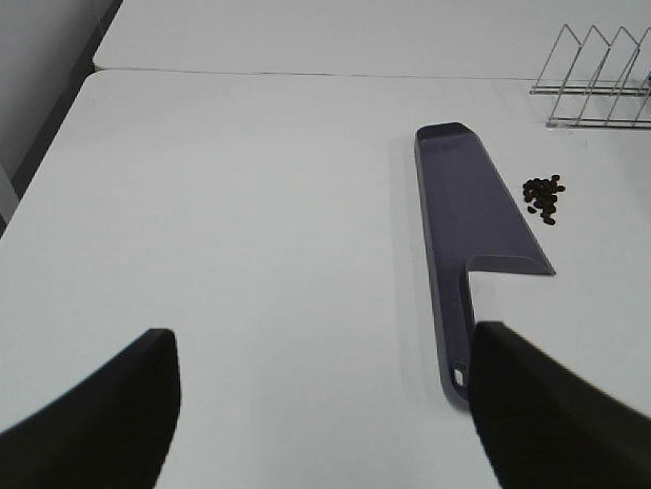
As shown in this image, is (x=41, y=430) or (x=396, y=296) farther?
(x=396, y=296)

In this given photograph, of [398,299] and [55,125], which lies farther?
[55,125]

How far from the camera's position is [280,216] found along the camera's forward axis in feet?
1.627

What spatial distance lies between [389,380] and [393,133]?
30.4cm

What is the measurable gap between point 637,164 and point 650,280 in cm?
16.7

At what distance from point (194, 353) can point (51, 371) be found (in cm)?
10.2

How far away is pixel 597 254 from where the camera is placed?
0.484m

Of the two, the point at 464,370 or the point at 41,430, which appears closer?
the point at 41,430

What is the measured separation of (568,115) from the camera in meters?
0.626

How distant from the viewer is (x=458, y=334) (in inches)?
16.35

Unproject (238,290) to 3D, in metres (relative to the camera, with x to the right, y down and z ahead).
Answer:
(-0.073, 0.039, 0.439)

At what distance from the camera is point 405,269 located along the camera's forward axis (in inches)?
18.20

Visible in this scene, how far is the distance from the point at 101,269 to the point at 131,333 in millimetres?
74

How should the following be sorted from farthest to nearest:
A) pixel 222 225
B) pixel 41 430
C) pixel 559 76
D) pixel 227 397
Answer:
pixel 559 76, pixel 222 225, pixel 227 397, pixel 41 430

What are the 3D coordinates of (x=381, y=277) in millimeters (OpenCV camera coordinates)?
(49, 29, 455)

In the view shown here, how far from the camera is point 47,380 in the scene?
379 millimetres

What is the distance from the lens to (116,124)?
0.575 m

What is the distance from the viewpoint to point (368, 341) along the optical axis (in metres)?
0.413

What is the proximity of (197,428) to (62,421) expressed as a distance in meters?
0.303

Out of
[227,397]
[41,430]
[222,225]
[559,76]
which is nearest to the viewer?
[41,430]

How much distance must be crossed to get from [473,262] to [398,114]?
0.758 ft

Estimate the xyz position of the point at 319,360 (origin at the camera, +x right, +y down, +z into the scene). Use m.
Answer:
(-0.004, 0.088, 0.400)

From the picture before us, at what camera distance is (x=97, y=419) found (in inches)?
3.20
